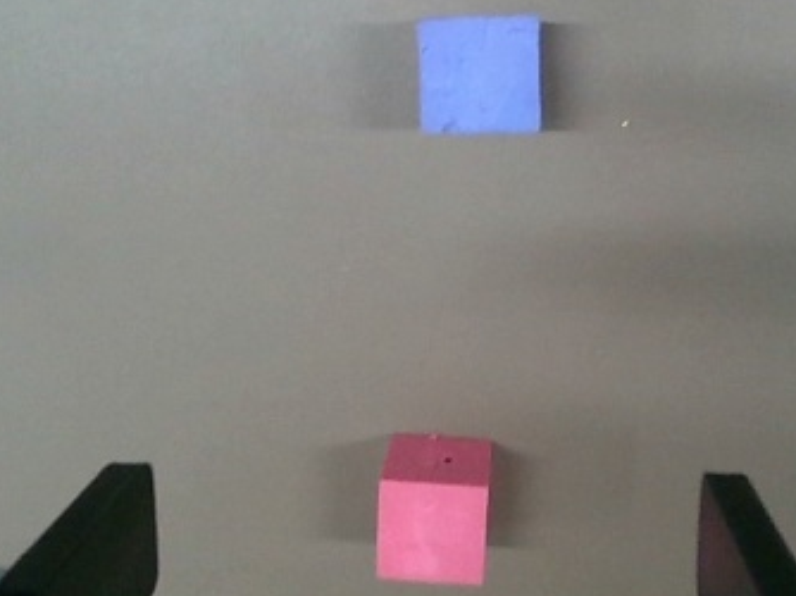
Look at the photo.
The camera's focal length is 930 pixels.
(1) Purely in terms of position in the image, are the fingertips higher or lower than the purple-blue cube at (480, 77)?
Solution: Lower
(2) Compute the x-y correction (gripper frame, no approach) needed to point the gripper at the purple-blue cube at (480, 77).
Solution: 0.7 centimeters to the right; 8.4 centimeters up
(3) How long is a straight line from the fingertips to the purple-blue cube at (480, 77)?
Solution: Approx. 32.8 centimeters
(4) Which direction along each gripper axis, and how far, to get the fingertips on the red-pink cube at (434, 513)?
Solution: 1.9 centimeters to the left; 15.3 centimeters down; 32.8 centimeters forward
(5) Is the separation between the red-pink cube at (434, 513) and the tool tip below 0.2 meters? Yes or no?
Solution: No
